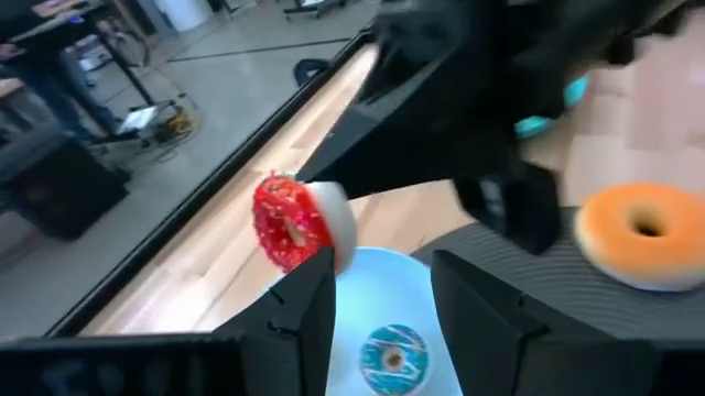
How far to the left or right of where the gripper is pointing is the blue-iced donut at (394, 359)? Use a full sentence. The lateral shift required before the jaws line up with the blue-iced donut at (394, 359) is 0.6 in right.
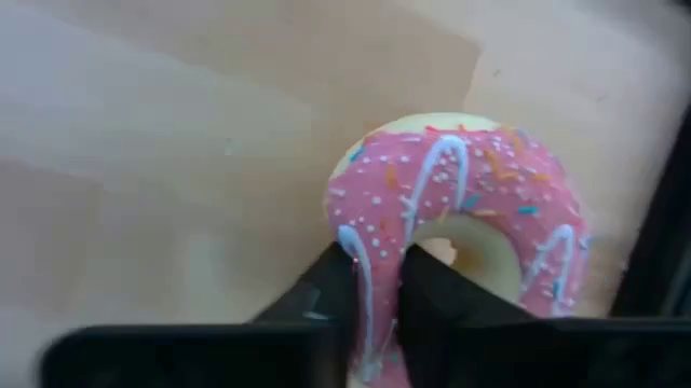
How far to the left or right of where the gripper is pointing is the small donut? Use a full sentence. The lateral shift required before the jaws line up with the small donut is 0.6 in right.
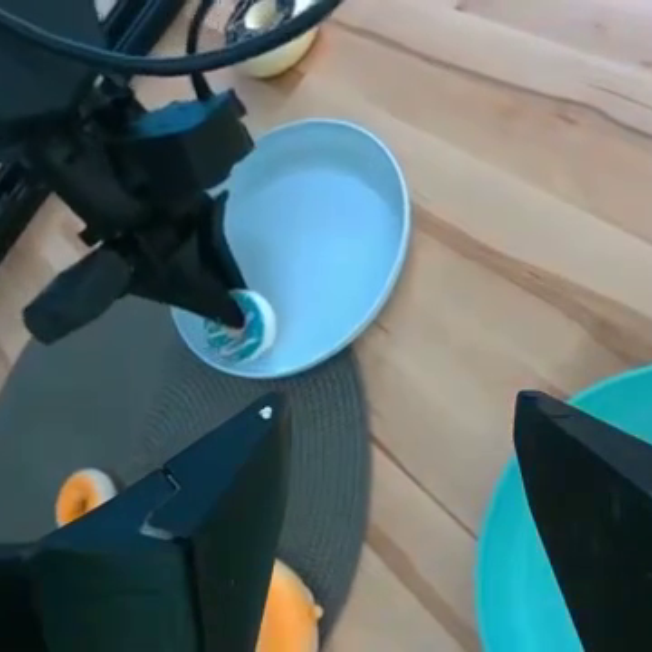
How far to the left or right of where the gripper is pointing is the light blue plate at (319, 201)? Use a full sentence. The lateral shift required before the jaws line up with the light blue plate at (319, 201) is 1.5 in left.
